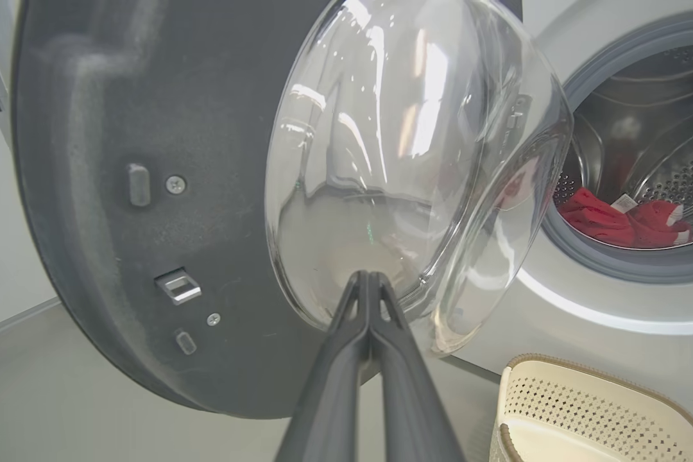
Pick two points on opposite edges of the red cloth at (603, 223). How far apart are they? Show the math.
Actual size ≈ 11.7 cm
Edges: (568, 200), (632, 243)
Apparent size = √((632 - 568)² + (243 - 200)²) = 77 px
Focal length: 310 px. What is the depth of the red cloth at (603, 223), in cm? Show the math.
Distance = focal length · actual size / apparent size = 310 · 11.7 / 77 = 47.1 cm
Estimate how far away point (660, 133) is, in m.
0.593
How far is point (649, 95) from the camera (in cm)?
56.9
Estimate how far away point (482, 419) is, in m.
0.552
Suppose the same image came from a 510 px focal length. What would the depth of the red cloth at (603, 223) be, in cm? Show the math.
Distance = focal length · actual size / apparent size = 510 · 11.7 / 77 = 77.5 cm
